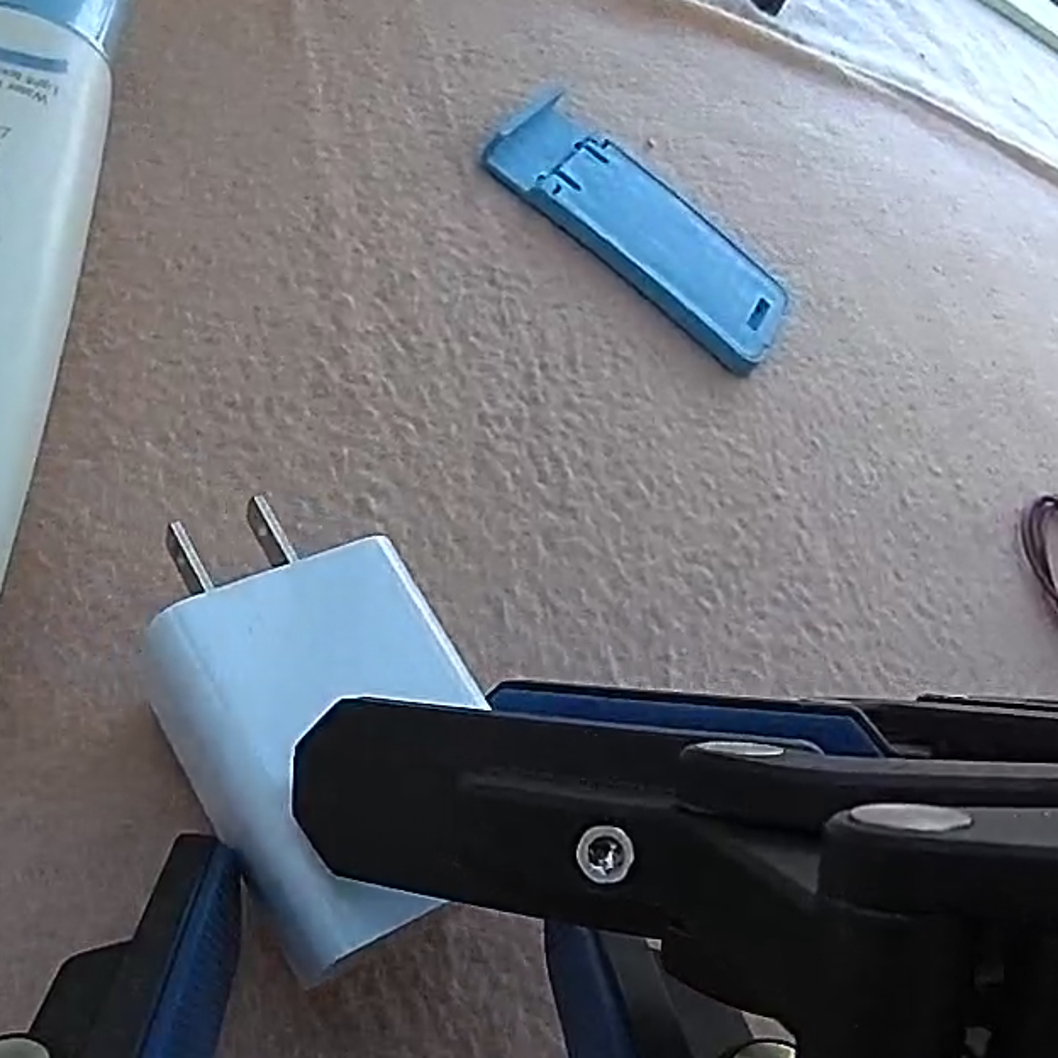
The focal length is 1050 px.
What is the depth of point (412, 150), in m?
0.21
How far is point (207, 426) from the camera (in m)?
0.16
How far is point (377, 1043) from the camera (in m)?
0.13
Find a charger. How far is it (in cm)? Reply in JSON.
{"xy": [253, 662], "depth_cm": 11.9}
